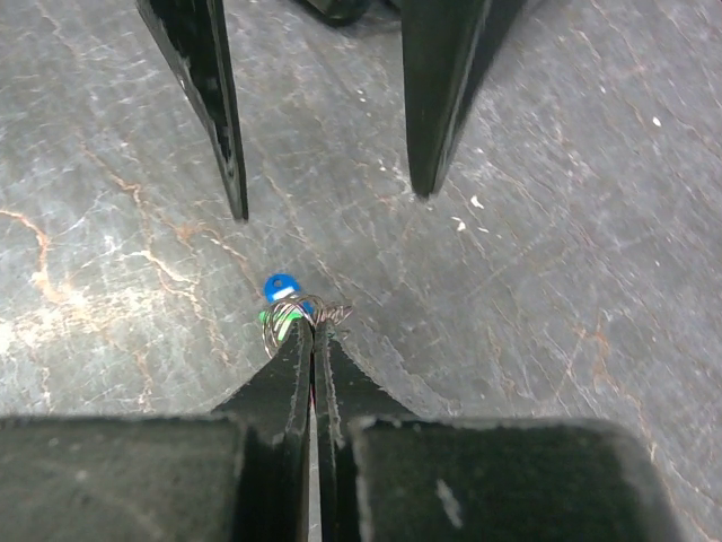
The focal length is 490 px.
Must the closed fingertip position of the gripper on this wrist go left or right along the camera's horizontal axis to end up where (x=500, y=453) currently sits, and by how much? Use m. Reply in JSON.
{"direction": "right", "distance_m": 0.024}

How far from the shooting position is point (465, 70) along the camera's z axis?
0.444ft

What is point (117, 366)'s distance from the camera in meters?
0.281

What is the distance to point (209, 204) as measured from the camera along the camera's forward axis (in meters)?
0.325

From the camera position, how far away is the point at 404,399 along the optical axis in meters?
0.319

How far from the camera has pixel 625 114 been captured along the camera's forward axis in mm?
444

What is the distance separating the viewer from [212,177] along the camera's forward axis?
0.331 metres

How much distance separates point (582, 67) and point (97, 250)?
16.84 inches

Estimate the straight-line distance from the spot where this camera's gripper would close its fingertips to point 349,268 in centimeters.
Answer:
18.9

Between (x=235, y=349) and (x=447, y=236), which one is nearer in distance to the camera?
(x=235, y=349)

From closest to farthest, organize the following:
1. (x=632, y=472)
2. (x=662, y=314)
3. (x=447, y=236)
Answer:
(x=632, y=472) → (x=447, y=236) → (x=662, y=314)

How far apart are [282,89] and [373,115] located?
7.3cm

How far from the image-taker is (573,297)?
0.374 m

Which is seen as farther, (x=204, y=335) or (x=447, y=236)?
(x=447, y=236)

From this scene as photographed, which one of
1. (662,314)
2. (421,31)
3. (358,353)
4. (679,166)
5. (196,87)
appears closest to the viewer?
(196,87)

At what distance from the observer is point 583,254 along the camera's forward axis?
388mm

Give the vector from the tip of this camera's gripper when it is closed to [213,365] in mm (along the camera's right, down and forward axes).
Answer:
(-77, 41, 146)

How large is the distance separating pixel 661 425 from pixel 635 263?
0.120m

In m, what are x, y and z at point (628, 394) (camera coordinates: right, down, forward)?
(0.189, 0.088, 0.361)

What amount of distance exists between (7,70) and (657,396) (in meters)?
0.514

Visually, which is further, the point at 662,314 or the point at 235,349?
the point at 662,314

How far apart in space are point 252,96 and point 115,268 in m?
0.161

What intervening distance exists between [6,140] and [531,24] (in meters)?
0.436

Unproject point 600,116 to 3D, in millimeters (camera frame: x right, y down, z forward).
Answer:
(204, -132, 436)

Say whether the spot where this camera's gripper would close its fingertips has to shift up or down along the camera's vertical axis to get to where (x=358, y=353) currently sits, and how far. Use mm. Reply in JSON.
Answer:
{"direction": "down", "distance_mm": 37}

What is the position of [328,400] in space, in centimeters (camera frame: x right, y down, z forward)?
(-0.6, 2.3, 8.6)

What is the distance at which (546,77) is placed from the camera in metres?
0.434
